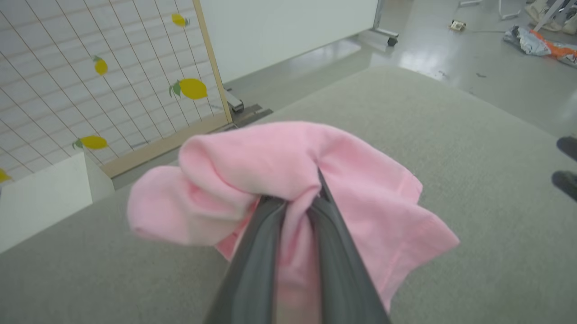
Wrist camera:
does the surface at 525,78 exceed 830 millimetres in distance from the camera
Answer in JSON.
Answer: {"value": true}
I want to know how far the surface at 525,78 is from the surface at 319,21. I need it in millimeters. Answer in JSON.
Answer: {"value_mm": 1244}
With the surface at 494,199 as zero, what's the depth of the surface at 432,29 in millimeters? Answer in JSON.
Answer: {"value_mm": 1443}
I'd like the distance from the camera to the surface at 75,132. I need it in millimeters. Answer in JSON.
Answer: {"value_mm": 594}
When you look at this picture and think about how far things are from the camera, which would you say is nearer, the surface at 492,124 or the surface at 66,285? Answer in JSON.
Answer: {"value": "surface at 66,285"}
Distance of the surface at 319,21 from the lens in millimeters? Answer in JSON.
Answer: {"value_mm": 1123}
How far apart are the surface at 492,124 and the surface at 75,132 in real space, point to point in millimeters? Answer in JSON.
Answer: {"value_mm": 964}
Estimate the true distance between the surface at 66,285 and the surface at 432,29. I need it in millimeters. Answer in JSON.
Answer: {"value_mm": 2317}
